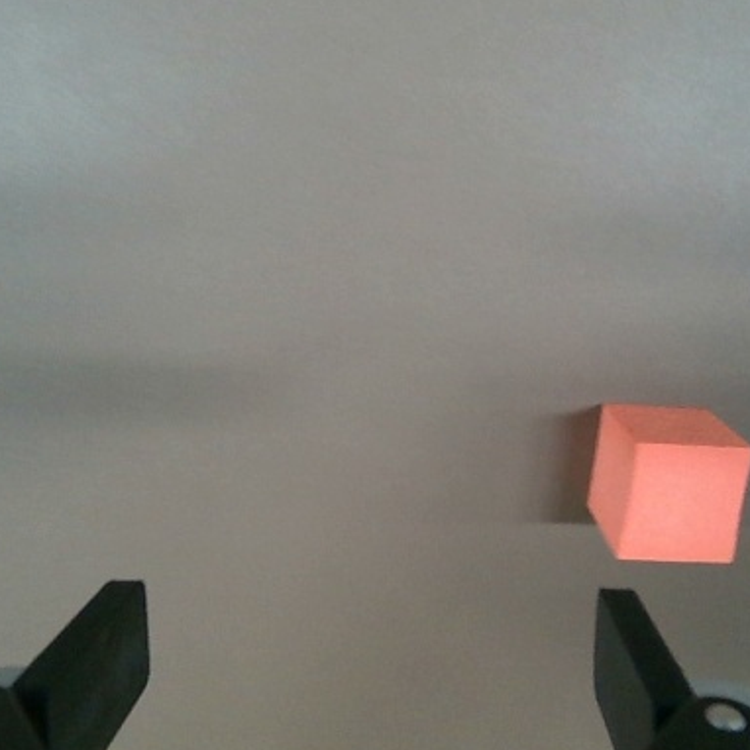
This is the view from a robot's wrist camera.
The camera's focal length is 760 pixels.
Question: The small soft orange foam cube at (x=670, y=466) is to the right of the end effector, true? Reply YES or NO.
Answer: YES

